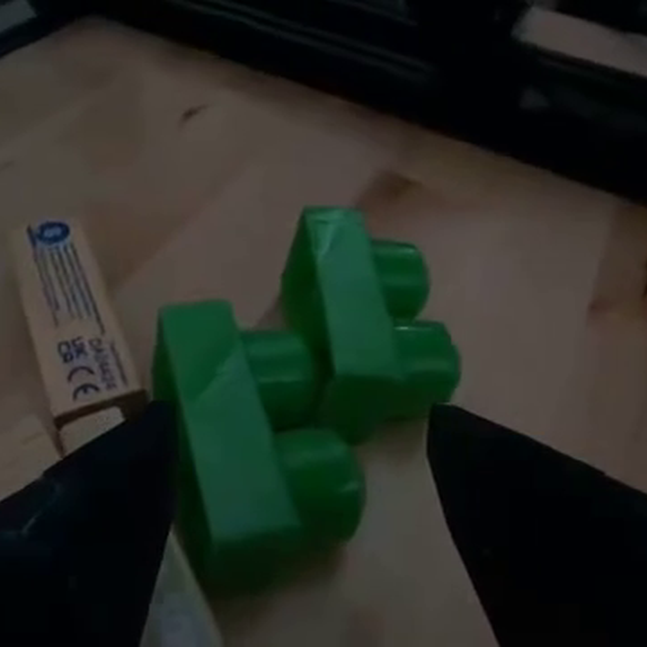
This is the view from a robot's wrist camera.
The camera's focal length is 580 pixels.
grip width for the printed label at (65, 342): 0.025 m
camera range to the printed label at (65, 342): 0.164 m
